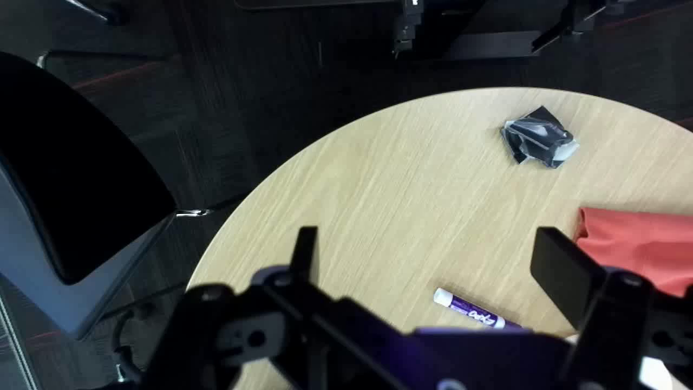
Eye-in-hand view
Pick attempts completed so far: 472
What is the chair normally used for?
Sitting on
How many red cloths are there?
Just one
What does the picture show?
A black gripper is over a round light-wood table holding a purple marker, a crumpled black wrapper and a folded red cloth, with a chair to the left.
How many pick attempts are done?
472 pick attempts have been completed so far.
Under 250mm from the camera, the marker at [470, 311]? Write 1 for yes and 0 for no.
0
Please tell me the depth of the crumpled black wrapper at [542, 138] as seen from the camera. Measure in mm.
about 463mm
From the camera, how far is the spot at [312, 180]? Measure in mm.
about 507mm
